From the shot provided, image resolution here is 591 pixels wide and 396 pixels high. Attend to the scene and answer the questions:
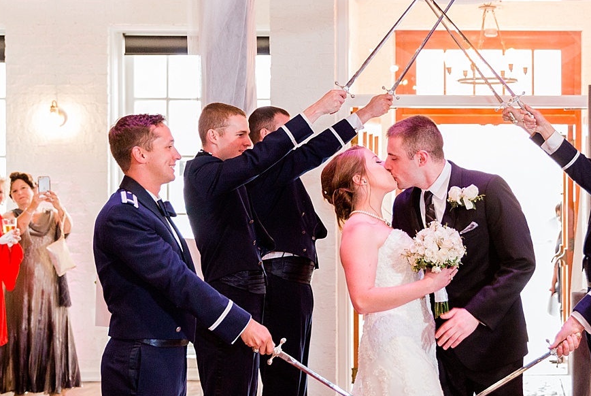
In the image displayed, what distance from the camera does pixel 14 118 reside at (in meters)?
9.01

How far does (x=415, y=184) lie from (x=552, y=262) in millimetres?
5238

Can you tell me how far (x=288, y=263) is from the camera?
15.1 feet

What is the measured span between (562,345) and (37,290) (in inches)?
188

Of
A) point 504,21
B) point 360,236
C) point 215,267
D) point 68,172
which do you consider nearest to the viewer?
point 360,236

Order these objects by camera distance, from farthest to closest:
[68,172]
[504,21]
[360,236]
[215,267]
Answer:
[68,172] → [504,21] → [215,267] → [360,236]

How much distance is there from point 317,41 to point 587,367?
9.71 feet

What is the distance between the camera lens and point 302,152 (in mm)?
4280

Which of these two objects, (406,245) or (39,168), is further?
(39,168)

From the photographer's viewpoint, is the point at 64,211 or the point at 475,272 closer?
the point at 475,272

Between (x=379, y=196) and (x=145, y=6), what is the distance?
5.90 meters

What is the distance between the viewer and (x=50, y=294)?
728cm

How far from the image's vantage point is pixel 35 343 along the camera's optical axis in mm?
7299

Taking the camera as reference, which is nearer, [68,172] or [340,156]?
[340,156]

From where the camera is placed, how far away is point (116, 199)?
3.21m

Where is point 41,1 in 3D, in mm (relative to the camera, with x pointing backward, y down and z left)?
(-8989, -1749, 2253)

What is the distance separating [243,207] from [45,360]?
12.2 ft

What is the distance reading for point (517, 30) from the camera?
23.5 ft

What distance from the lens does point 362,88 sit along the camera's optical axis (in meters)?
7.21

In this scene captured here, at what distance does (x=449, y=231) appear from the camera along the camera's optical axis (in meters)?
3.34

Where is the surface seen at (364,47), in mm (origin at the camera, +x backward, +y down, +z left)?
(-7172, -1107, -516)

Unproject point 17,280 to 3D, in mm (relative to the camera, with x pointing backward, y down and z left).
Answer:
(-7305, 613, 2035)

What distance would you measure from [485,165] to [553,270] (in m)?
1.14
